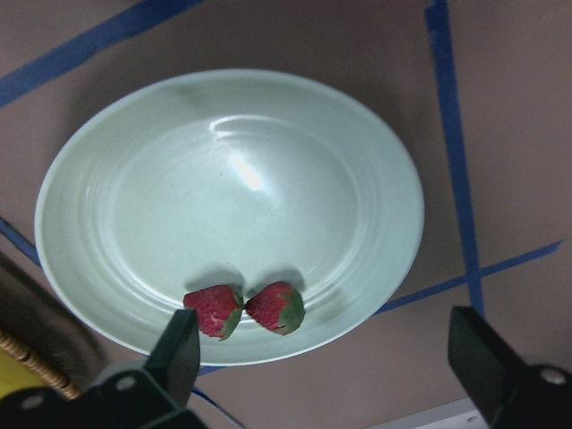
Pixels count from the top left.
(1) How far off is the plate at (247, 179) from the strawberry at (219, 304)?
Solution: 7.9cm.
(2) Can you tell how far the plate is from the camera?
Solution: 21.4cm.
(3) Looking at the plate, how wide is it?
Solution: 18.9cm.
(4) Find the distance between the strawberry at (219, 304) and the camera.
Solution: 24.4cm.
